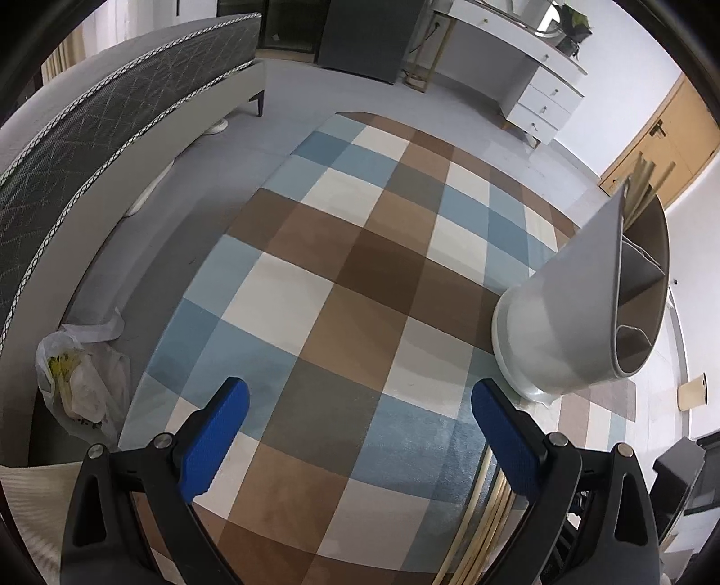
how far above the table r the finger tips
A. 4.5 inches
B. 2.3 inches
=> B
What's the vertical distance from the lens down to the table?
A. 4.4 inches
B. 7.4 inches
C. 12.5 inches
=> B
